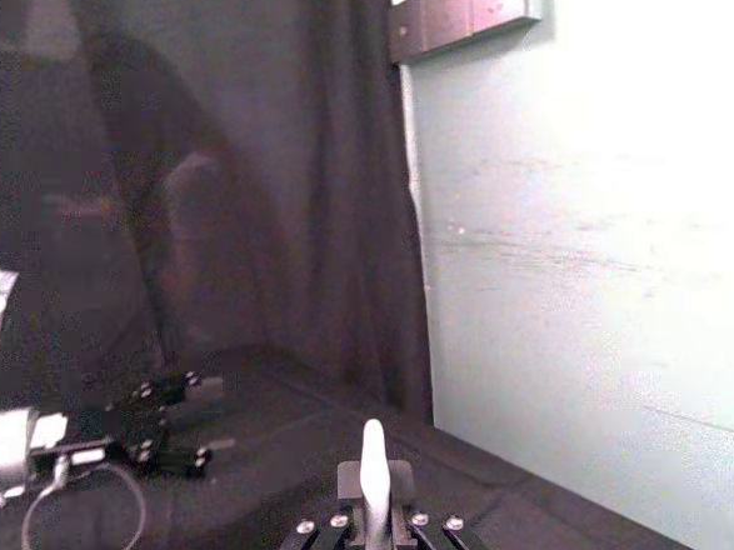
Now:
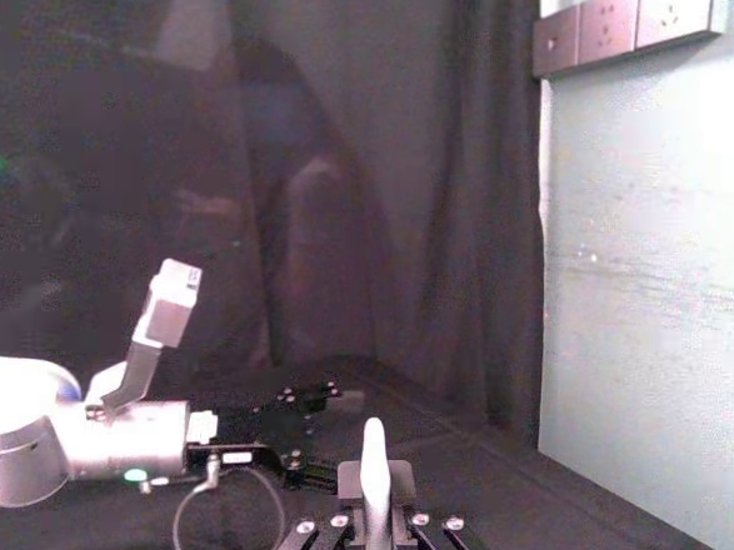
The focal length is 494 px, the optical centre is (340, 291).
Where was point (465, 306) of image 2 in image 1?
[352, 287]
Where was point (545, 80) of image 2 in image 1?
[403, 66]
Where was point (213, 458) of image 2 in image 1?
[60, 460]
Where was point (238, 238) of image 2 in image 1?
[113, 238]
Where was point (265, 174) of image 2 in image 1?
[134, 172]
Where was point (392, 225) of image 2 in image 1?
[271, 215]
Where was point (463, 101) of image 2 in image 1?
[328, 89]
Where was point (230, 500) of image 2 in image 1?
[106, 503]
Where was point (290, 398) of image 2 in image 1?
[146, 392]
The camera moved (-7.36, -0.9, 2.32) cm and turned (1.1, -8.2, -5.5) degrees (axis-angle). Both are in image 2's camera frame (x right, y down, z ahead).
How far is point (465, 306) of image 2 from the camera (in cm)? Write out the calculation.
In image 1: (352, 287)
Lens distortion: small
Corrected for the turn = (352, 287) rotated by (-1.1, 8.2, 5.5) degrees = (423, 301)
Shift in x = 423 - 465 = -42 px
Pixels from centre = 423 - 340 = 83 px
Depth = (focal length × move right - pixels from centre × move ahead) / shift = (494 × (-7.36) - 83 × 2.32) / (-42) = (-3635.84 - 192.56) / (-42) = -3828.4 / (-42) = 91.2 cm
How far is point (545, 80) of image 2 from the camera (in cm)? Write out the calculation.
In image 1: (403, 66)
Lens distortion: small
Corrected for the turn = (403, 66) rotated by (-1.1, 8.2, 5.5) degrees = (497, 81)
Shift in x = 497 - 545 = -48 px
Pixels from centre = 497 - 340 = 157 px
Depth = (focal length × move right - pixels from centre × move ahead) / shift = (494 × (-7.36) - 157 × 2.32) / (-48) = (-3635.84 - 364.24) / (-48) = -4000.08 / (-48) = 83.3 cm
